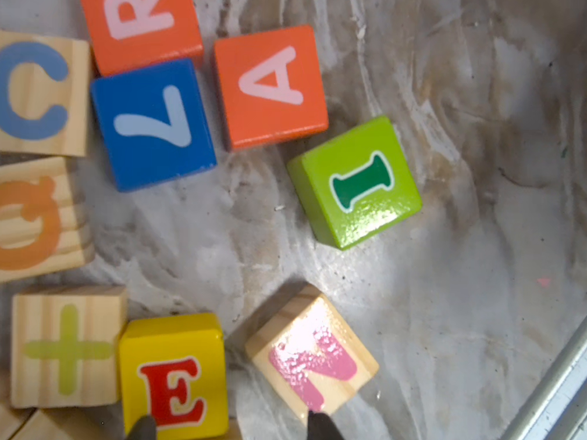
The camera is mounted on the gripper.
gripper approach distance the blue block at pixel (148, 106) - 4.8 centimeters
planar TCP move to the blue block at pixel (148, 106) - 2.5 centimeters left, then 6.3 centimeters up
